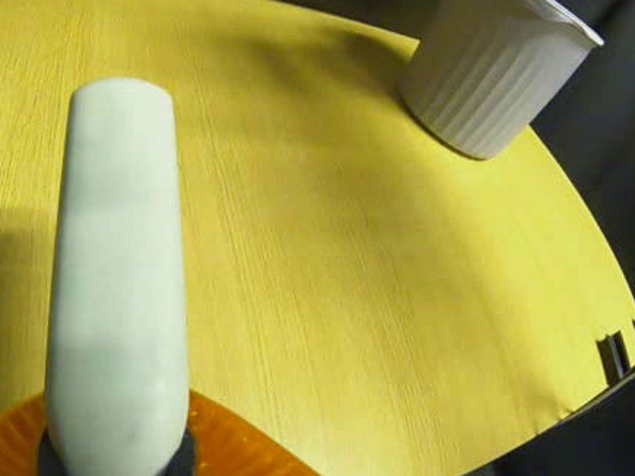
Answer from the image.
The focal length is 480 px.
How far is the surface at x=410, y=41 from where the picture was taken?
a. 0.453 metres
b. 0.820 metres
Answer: b. 0.820 metres
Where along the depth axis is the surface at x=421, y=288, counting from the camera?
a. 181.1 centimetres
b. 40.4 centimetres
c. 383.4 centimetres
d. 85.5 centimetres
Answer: b. 40.4 centimetres
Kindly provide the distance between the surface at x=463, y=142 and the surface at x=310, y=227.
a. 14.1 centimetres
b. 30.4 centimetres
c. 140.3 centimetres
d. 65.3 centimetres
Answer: b. 30.4 centimetres
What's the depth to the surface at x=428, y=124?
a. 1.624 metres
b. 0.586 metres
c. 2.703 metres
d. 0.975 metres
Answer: b. 0.586 metres
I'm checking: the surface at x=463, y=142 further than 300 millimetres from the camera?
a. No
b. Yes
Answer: b. Yes
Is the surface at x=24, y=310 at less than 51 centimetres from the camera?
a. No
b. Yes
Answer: b. Yes
